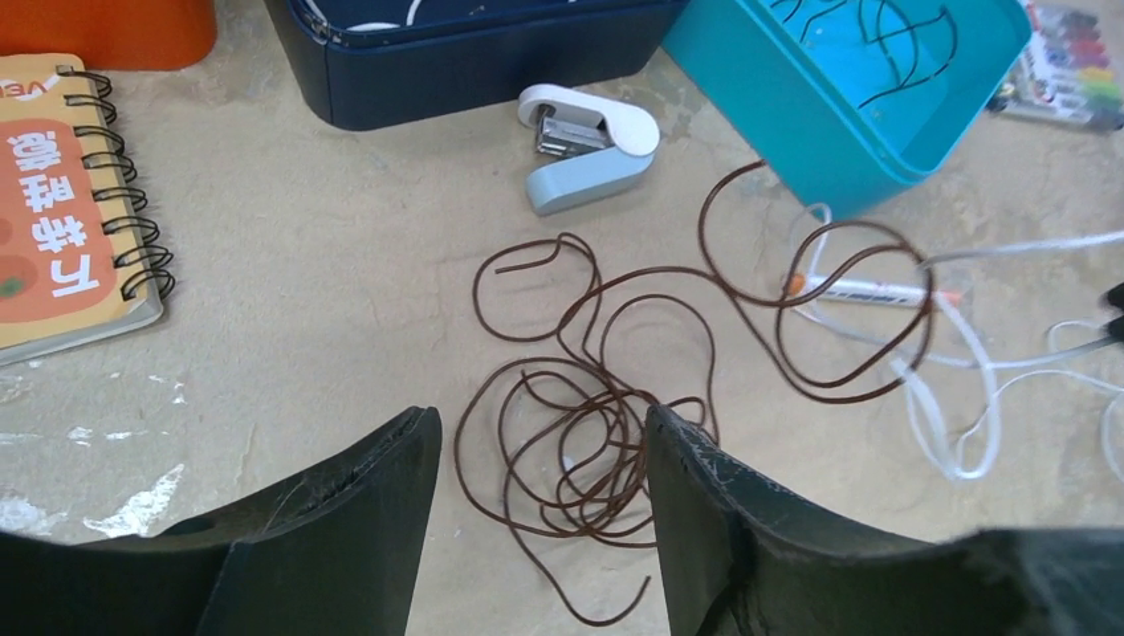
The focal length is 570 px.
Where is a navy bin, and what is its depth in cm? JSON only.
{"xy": [385, 76], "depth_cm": 22.0}
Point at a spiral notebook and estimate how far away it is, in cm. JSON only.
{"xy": [88, 281], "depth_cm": 19.3}
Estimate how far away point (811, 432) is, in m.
0.291
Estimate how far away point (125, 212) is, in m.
0.202
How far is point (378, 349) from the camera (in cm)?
23.1
